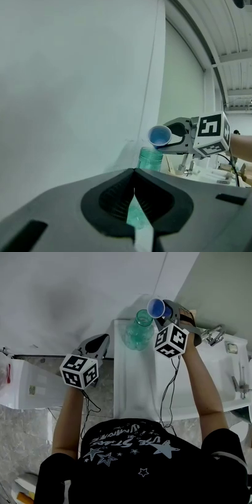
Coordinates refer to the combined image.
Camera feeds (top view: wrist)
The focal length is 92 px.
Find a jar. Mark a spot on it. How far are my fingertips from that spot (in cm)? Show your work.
Where the fingertips would meet: at (138, 166), depth ~ 11.0 cm
Jar: at (150, 158), depth ~ 22.6 cm
Forward = object depth - fingertip depth = 22.6 - 11.0 = 11.6 cm
Right of the fingertips ~ 4.0 cm
Down from the fingertips ~ 3.8 cm
Straight-line distance = sqrt(forward**2 + right**2 + down**2) = sqrt(11.6**2 + 4.0**2 + 3.8**2) = 12.8 cm
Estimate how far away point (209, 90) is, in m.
1.43
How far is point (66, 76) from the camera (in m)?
0.20
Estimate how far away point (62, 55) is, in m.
0.19
